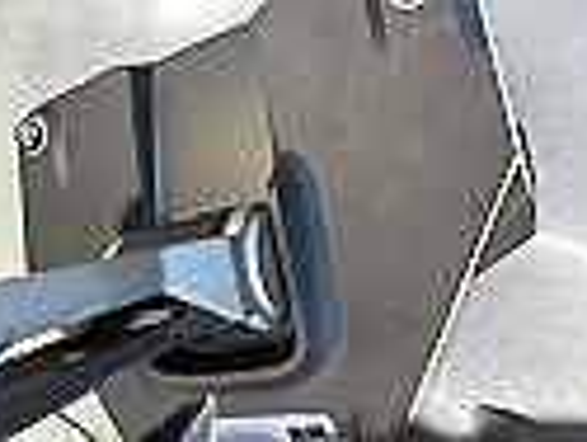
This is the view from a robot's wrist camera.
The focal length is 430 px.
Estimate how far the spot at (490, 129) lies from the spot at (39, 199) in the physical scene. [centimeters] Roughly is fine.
It's about 60 cm.

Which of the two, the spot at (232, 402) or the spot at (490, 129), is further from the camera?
The spot at (232, 402) is the farther one.

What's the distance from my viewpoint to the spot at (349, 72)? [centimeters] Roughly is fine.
Maybe 44 cm.

